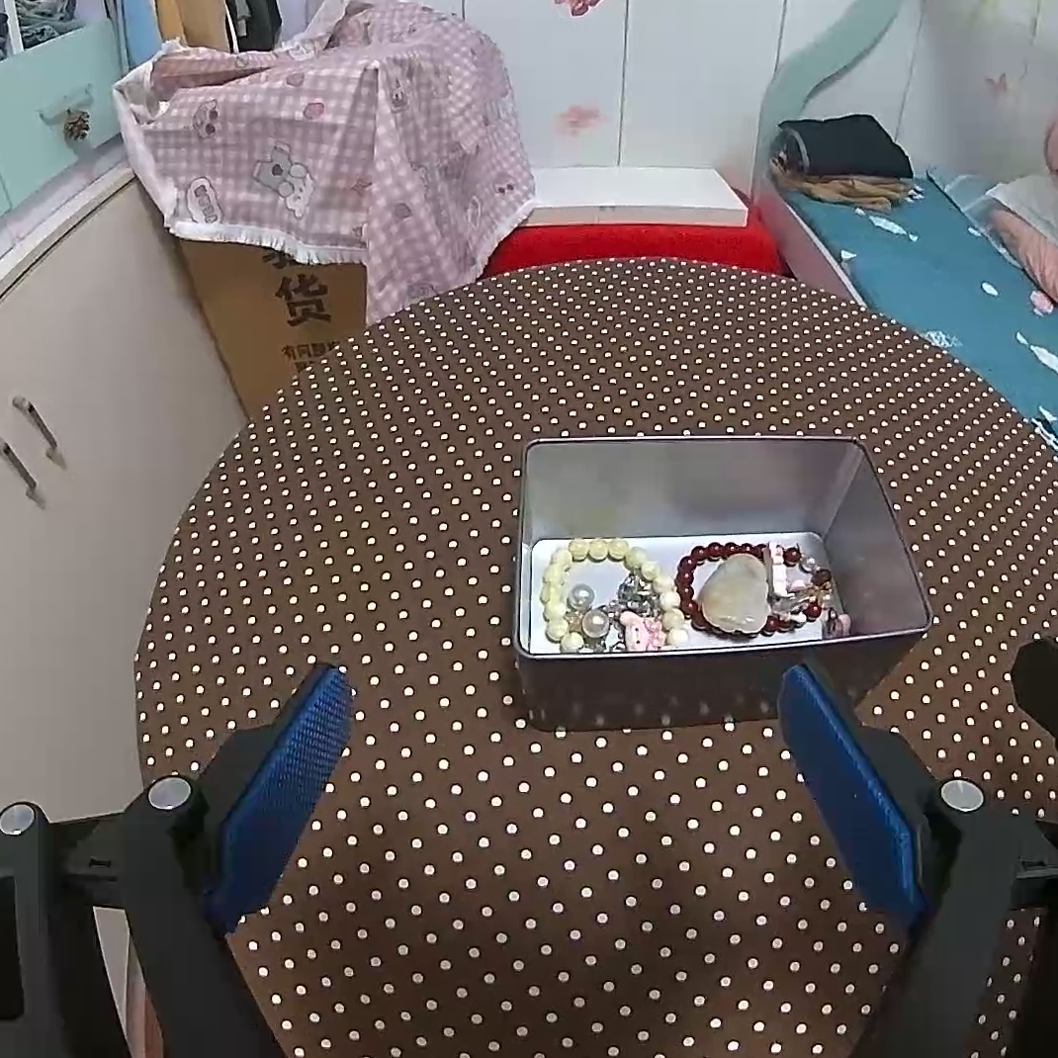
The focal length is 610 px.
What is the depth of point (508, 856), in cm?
20.2
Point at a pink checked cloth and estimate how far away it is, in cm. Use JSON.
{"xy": [372, 144], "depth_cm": 73.8}
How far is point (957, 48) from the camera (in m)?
1.082
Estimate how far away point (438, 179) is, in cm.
90.6
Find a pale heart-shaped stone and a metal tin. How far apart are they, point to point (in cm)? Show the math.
Pale heart-shaped stone: at (735, 600), depth ~ 25.7 cm
Metal tin: at (658, 492), depth ~ 26.7 cm
Offset in the image plane ~ 5.7 cm
Depth offset = 26.7 - 25.7 = 1.0 cm
Distance = sqrt(offset in the image plane**2 + depth offset**2) = sqrt(5.7**2 + 1.0**2) = 5.8 cm
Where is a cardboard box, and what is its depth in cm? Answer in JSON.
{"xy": [273, 314], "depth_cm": 99.9}
